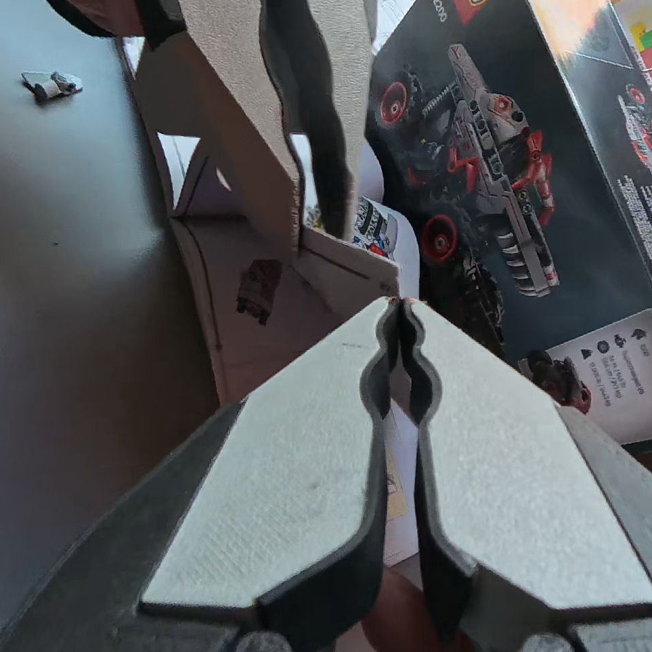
In this photo, of pixel 63,590 and pixel 461,245, the more distant one is pixel 461,245.
In this photo, of pixel 62,26 and pixel 548,419, the more distant one is pixel 62,26.
In this photo, of pixel 209,148 and pixel 97,585, the more distant one is pixel 209,148.
Between pixel 87,564 and pixel 97,585, the distance is 0.4 centimeters.
The range from the camera to pixel 87,564 is 7.2 centimeters.
The estimated distance from pixel 209,148 to pixel 548,419 is 11.8 centimeters.
Pixel 63,590 lies at a distance from pixel 62,26 of about 30.2 centimeters.
